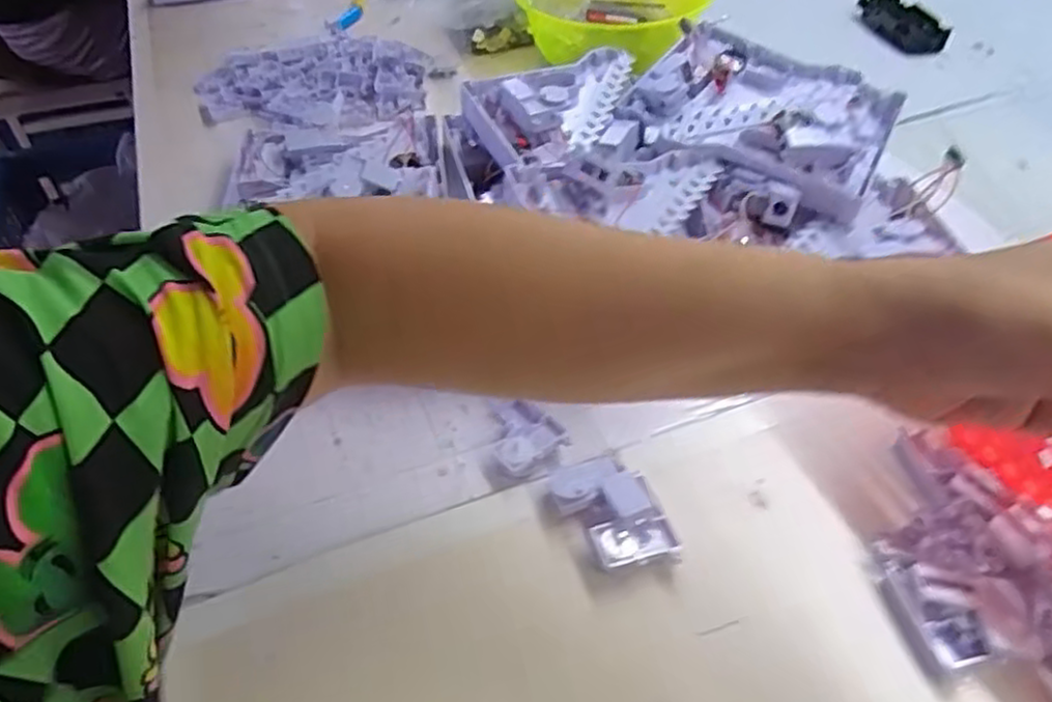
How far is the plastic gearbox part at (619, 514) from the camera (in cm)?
38.3
